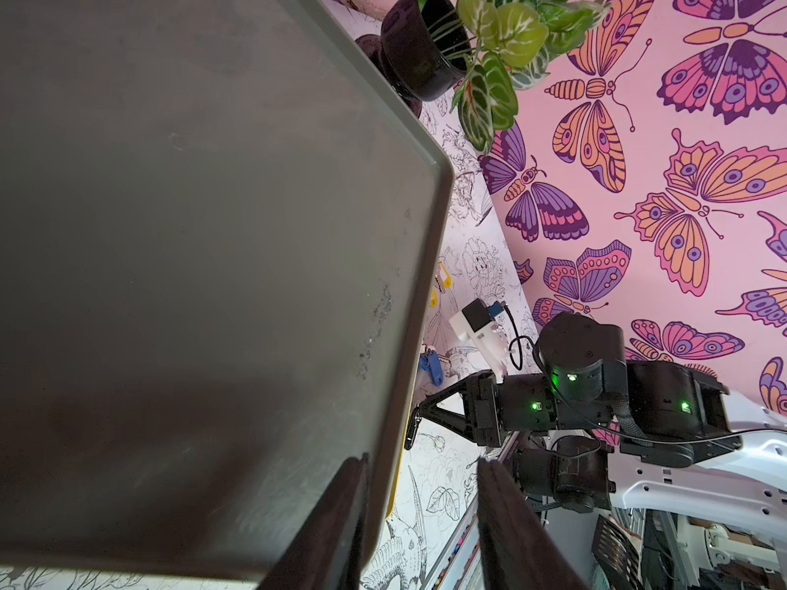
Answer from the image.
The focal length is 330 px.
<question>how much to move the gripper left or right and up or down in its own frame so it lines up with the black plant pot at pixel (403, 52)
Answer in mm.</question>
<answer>Left by 23mm and up by 137mm.</answer>
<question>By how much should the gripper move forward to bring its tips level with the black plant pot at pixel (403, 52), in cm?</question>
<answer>33.1cm.</answer>
